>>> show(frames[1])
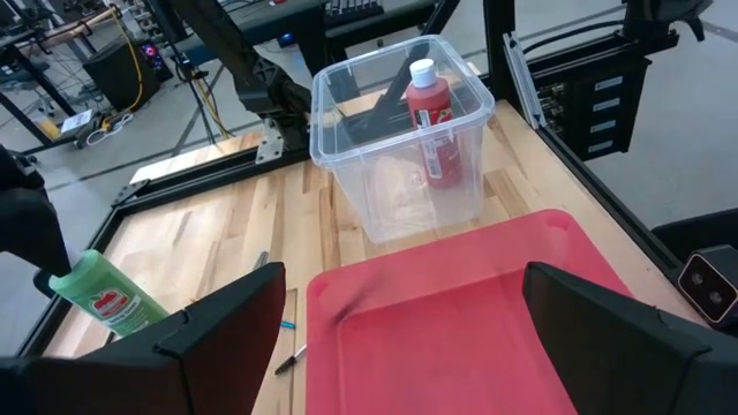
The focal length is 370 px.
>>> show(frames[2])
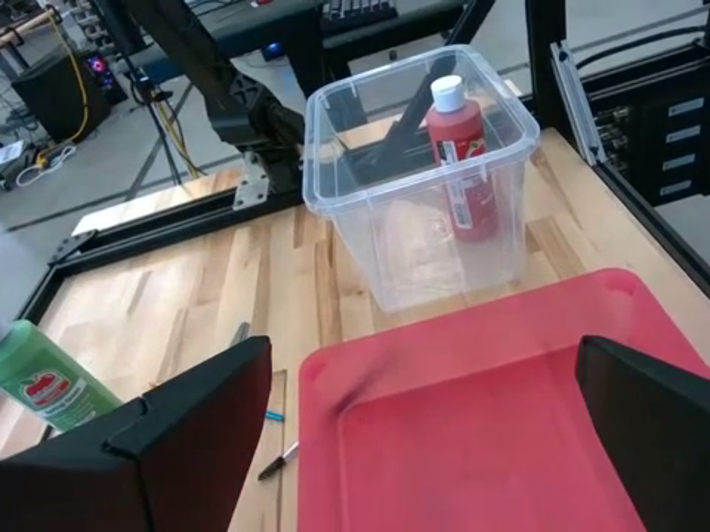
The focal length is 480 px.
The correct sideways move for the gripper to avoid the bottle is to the right.
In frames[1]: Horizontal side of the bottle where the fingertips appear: right
